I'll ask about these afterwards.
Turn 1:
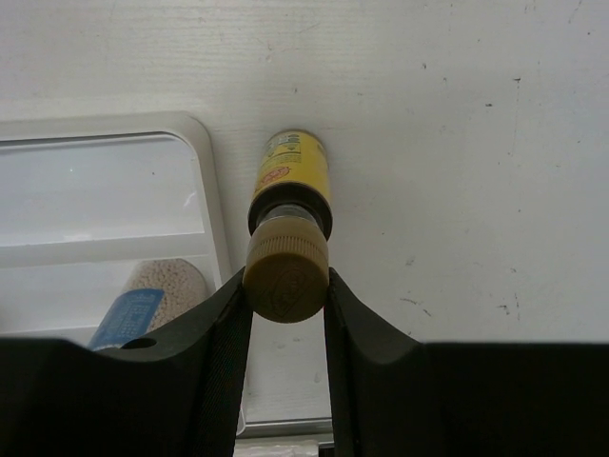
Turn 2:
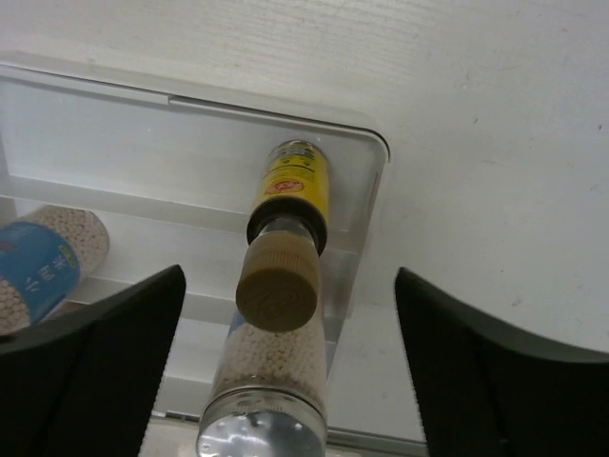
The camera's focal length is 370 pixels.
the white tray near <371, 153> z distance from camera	25 cm
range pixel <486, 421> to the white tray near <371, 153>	20 cm
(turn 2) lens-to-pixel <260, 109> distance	24 cm
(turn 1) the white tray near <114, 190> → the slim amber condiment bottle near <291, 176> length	15 cm
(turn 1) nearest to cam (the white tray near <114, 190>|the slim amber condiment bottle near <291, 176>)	the slim amber condiment bottle
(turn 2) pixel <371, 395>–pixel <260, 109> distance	28 cm
